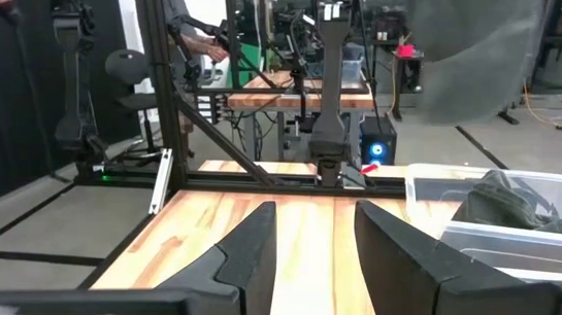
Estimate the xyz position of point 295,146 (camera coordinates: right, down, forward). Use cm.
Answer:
(13.9, -10.1, 313.7)

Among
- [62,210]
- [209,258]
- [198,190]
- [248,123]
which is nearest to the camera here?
[209,258]

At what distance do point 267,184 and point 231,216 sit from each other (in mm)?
131

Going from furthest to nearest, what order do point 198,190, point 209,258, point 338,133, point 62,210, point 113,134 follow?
point 113,134
point 62,210
point 198,190
point 338,133
point 209,258

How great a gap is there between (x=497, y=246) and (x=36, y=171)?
3390 mm

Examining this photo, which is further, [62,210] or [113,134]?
[113,134]

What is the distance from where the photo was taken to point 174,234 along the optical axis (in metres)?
0.649

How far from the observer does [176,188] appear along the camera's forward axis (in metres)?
0.812

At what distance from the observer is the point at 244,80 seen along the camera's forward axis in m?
2.129

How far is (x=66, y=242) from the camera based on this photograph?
2106mm

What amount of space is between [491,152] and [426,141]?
0.641 metres

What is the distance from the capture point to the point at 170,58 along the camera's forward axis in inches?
28.12

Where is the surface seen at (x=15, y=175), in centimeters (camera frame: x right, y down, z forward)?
(-210.4, 14.5, 268.2)

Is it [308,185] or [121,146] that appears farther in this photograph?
[121,146]

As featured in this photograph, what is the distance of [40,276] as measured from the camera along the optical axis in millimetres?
1817

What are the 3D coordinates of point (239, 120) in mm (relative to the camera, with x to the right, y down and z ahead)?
(-236, -211, 1943)

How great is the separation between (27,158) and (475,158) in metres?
3.972

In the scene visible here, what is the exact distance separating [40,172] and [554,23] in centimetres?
642.8

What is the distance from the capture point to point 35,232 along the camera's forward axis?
2.236 meters

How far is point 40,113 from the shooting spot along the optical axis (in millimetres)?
2809

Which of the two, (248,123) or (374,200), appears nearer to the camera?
(374,200)

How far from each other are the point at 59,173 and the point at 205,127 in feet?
9.849

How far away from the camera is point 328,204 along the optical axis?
0.734 m
